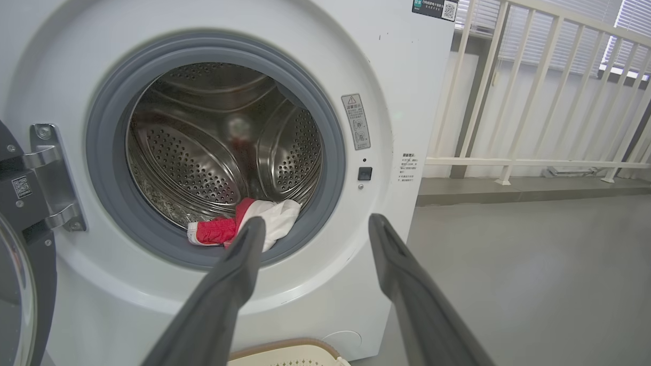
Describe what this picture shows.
A gripper is in front of an open white front-loading washing machine with a red and white cloth at the drum opening, and a white railing stands to the right.
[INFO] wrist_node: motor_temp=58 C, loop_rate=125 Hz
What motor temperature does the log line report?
58 C
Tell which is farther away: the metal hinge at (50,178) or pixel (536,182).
pixel (536,182)
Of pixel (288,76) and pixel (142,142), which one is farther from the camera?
pixel (142,142)
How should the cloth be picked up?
Pinch a fold and lift gently.
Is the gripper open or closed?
Open.
